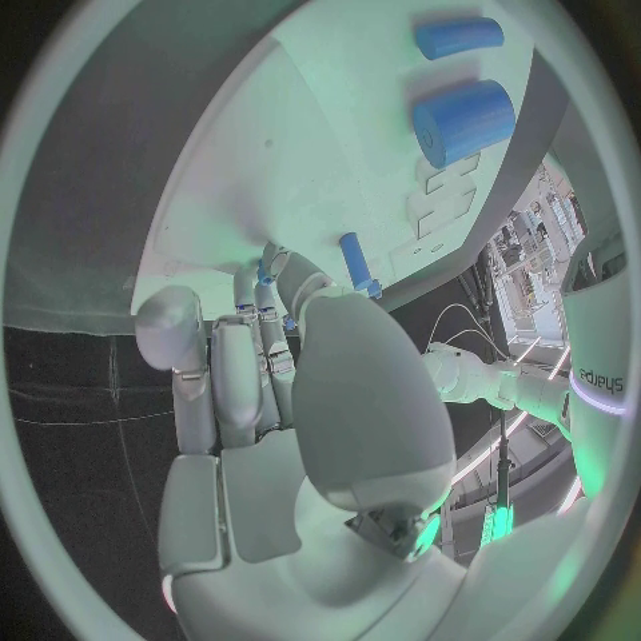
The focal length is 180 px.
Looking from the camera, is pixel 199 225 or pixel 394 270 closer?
pixel 199 225

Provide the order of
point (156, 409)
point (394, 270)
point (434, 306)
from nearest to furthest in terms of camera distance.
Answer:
point (394, 270), point (156, 409), point (434, 306)

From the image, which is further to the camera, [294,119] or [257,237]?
[257,237]

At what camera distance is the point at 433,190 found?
0.12 meters

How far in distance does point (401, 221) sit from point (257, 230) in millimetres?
147

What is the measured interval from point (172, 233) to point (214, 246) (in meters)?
0.03

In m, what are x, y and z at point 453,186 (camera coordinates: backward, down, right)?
(-0.113, -0.094, 0.123)

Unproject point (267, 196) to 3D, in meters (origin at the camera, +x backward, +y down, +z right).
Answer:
(-0.103, -0.063, -0.029)

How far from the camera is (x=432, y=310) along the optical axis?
688 millimetres

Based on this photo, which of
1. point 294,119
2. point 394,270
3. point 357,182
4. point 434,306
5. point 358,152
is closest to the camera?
point 294,119

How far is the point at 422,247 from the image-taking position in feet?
0.76

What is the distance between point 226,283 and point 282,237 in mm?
73

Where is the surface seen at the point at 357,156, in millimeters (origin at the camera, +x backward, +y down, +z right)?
(-95, -83, 27)

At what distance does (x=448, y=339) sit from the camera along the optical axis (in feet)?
2.17

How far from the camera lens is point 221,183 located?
0.08m

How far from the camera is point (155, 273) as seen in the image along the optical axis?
0.11 meters

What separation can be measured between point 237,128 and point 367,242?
159 millimetres

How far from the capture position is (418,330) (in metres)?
0.71

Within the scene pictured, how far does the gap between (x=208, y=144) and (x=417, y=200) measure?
163 millimetres

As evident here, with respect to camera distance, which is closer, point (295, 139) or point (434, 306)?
point (295, 139)

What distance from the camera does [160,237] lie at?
0.09 m

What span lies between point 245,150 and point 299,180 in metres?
0.04

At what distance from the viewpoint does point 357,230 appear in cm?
16.5
